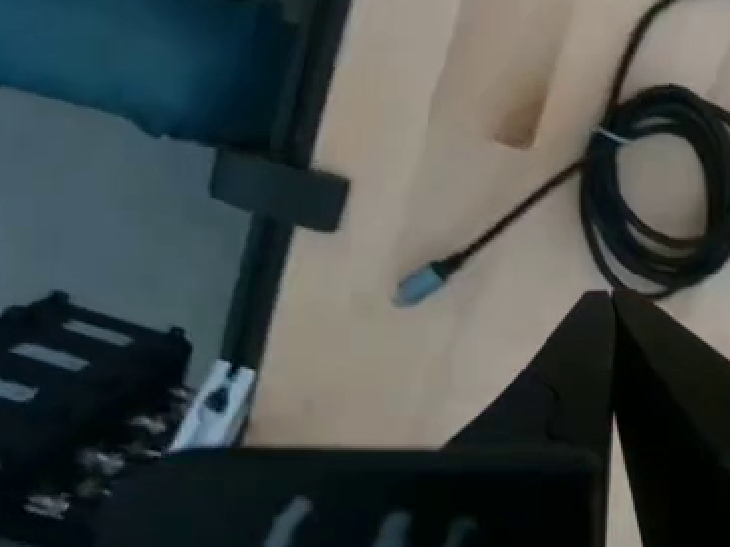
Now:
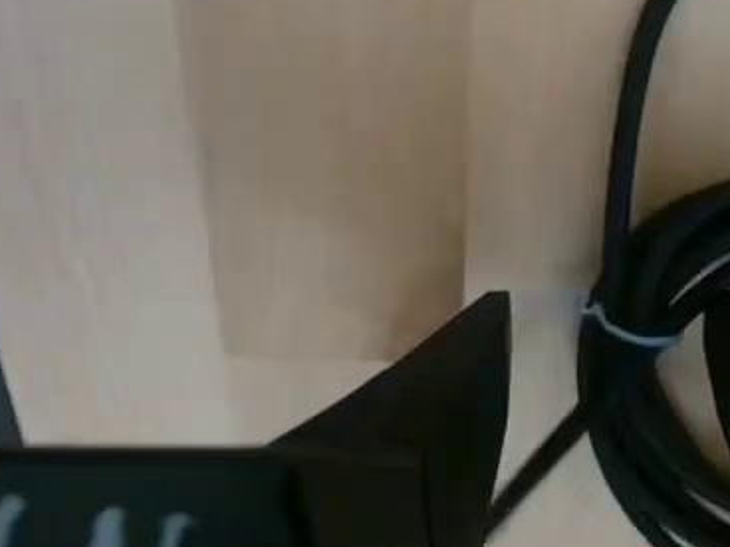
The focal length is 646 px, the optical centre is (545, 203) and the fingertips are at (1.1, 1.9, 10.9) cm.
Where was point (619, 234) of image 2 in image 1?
[614, 100]
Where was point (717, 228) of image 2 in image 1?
[651, 104]
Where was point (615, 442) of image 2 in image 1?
[591, 180]
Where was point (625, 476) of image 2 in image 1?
[589, 200]
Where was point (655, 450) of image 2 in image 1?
[609, 193]
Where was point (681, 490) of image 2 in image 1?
[616, 213]
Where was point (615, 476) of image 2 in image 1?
[585, 199]
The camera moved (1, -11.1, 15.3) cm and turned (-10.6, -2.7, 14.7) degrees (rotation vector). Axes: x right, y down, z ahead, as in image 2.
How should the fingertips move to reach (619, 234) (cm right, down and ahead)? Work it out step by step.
Match in image 1: (614, 100)
Lens distortion: small
With the camera's turn undone = (614, 100) rotated by (10.6, 2.7, -14.7) degrees = (603, -47)
Shift in y = -47 - 234 = -281 px
Pixels from centre = -47 - 203 = -250 px
Depth = (focal length × move down - pixels from centre × move ahead) / shift = (646 × (-11.1) - (-250) × 15.3) / (-281) = (-7170.6 - (-3825)) / (-281) = -3345.6 / (-281) = 11.9 cm
Right of the camera = (x - centre x) × depth / focal length = (619 - 545) × 11.9 / 646 = 1.4 cm
Down from the camera = (y - centre y) × depth / focal length = (234 - 203) × 11.9 / 646 = 0.6 cm
From the fingertips = (right, down, depth) - fingertips = (1.4, 0.6, 11.9) - (1.1, 1.9, 10.9) = (0.3, -1.3, 1.0) cm
Between the fingers? maybe
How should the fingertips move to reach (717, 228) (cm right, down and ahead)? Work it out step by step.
Match in image 1: (651, 104)
Lens distortion: small
With the camera's turn undone = (651, 104) rotated by (10.6, 2.7, -14.7) degrees = (642, -53)
Shift in y = -53 - 228 = -281 px
Pixels from centre = -53 - 203 = -256 px
Depth = (focal length × move down - pixels from centre × move ahead) / shift = (646 × (-11.1) - (-256) × 15.3) / (-281) = (-7170.6 - (-3916.8)) / (-281) = -3253.8 / (-281) = 11.6 cm
Right of the camera = (x - centre x) × depth / focal length = (717 - 545) × 11.6 / 646 = 3.1 cm
Down from the camera = (y - centre y) × depth / focal length = (228 - 203) × 11.6 / 646 = 0.4 cm
From the fingertips = (right, down, depth) - fingertips = (3.1, 0.4, 11.6) - (1.1, 1.9, 10.9) = (2.0, -1.5, 0.7) cm
Between the fingers? maybe
